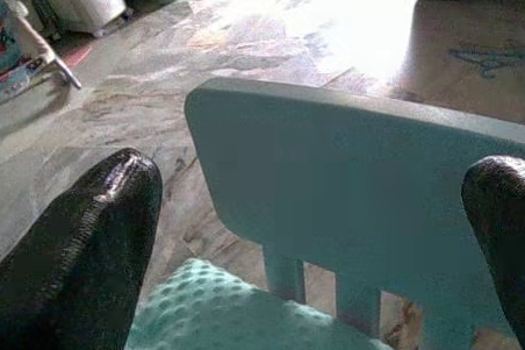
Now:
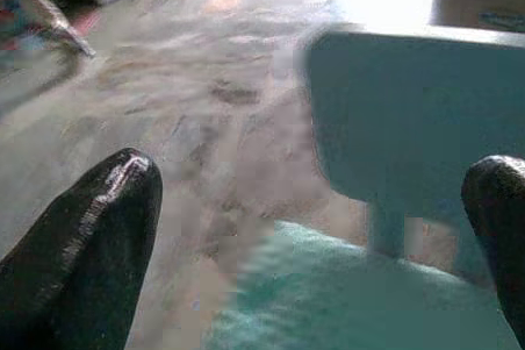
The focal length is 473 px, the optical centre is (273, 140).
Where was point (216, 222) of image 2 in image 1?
[177, 253]
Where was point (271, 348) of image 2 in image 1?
out of view
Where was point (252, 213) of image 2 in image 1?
[211, 245]
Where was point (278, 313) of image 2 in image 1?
[156, 349]
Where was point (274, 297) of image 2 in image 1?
[158, 333]
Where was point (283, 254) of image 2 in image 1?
[175, 291]
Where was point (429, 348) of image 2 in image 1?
out of view
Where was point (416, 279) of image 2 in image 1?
[290, 320]
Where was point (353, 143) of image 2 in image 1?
[234, 188]
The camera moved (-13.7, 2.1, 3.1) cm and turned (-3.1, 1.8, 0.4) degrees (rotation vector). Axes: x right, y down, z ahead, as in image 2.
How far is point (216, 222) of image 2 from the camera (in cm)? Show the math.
Match in image 1: (177, 253)
Lens distortion: small
Without the rotation = (177, 253) rotated by (3.1, -1.8, -0.4) degrees = (163, 228)
Disparity in x = 163 − 216 = -53 px
Pixels from centre = 163 − 273 = -110 px
Depth = (focal length × move right − pixels from centre × move ahead) / disparity = (473 × (-13.7) − (-110) × 3.1) / (-53) = (-6480.1 − (-341)) / (-53) = -6139.1 / (-53) = 115.8 cm
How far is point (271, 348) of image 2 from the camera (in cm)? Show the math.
Match in image 1: out of view, so can't triangulate
Estimated depth ≈ 42.9 cm
